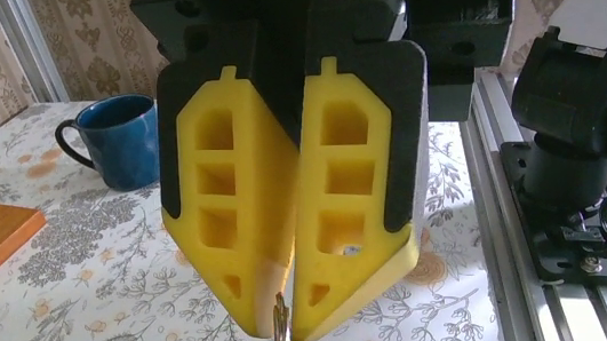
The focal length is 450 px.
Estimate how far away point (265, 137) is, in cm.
11.3
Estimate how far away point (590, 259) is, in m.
0.338
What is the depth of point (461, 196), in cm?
43.6
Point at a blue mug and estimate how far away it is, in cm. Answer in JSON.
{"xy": [120, 142], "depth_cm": 47.4}
